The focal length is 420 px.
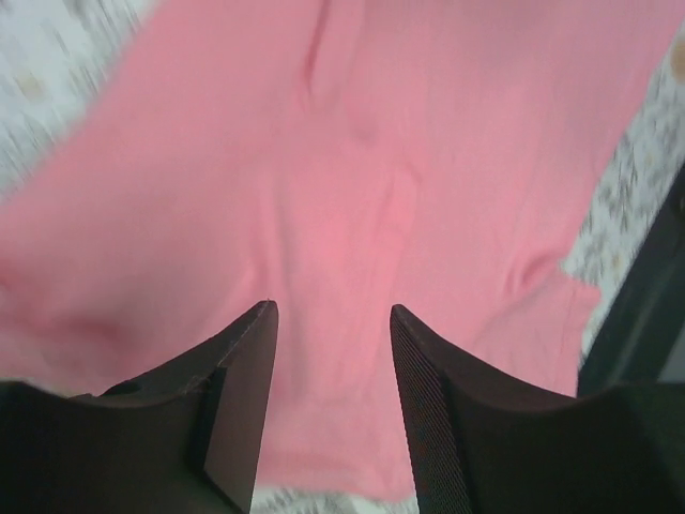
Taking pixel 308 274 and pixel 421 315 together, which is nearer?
pixel 308 274

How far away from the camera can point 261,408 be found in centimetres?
12.5

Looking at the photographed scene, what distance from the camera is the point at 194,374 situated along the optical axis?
3.28 inches

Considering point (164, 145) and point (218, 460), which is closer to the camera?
point (218, 460)

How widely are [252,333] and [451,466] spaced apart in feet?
0.197

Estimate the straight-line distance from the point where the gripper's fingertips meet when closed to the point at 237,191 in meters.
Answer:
0.112

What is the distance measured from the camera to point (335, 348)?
0.883 feet

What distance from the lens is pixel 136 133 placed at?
0.207 m

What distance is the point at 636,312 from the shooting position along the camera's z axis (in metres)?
0.398

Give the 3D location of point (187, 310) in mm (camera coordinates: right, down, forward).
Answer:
(-80, 27, 229)

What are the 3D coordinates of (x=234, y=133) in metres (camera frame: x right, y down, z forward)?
(-0.054, -0.069, 0.226)

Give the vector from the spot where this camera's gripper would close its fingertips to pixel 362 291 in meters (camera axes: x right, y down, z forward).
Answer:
(0.019, 0.002, 0.121)

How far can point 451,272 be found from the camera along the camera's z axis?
0.298 meters

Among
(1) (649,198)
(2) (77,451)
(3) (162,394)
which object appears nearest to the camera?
(2) (77,451)

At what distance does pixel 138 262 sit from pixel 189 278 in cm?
2.7

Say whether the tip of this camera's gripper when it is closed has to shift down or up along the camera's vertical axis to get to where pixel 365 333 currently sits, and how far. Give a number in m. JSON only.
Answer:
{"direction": "down", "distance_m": 0.030}

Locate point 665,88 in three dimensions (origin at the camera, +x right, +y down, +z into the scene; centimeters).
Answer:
(29.4, -15.3, 36.9)

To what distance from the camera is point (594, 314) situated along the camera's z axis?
37.3 centimetres

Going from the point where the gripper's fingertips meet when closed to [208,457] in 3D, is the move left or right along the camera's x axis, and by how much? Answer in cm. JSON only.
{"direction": "left", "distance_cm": 2.1}

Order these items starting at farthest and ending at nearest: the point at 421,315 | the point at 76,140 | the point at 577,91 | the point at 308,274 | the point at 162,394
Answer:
the point at 577,91 > the point at 421,315 > the point at 308,274 > the point at 76,140 > the point at 162,394

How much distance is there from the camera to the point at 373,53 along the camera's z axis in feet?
0.823

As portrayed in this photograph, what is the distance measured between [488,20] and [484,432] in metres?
0.305

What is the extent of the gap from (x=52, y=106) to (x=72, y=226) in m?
0.056

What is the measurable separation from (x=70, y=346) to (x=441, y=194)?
0.236 metres

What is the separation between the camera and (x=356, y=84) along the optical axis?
250 mm

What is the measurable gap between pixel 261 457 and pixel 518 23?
1.114ft

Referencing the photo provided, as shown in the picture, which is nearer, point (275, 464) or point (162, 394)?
point (162, 394)
